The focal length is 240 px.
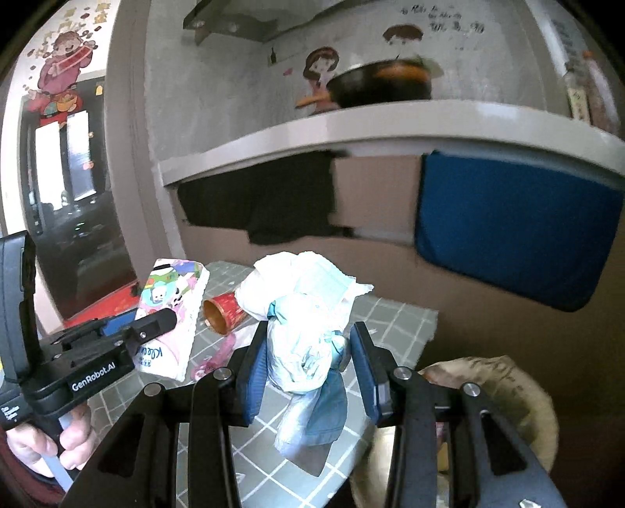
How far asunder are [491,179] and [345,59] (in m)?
0.887

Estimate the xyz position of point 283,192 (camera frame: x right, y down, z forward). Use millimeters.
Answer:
(-57, -150, 479)

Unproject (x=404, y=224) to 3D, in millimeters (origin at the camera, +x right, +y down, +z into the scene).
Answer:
(153, -67, 371)

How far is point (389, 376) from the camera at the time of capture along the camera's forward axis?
7.3cm

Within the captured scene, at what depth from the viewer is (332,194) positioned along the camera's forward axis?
1.397 ft

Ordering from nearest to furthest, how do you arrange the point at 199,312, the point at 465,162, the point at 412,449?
1. the point at 412,449
2. the point at 465,162
3. the point at 199,312

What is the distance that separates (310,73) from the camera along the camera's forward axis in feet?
2.748

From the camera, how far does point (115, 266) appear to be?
106.3cm

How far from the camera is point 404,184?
1.124ft

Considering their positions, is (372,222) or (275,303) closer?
(275,303)

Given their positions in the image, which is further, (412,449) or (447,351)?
(447,351)

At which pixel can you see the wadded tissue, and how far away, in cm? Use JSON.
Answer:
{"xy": [304, 312], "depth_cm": 11.7}

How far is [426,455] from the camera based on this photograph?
0.039m

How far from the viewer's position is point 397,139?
32.5 centimetres

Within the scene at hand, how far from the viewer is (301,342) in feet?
0.346

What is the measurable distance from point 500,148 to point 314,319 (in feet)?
1.154

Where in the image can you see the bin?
(508, 395)

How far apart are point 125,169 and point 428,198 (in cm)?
101.1

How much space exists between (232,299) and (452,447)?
15.66 inches
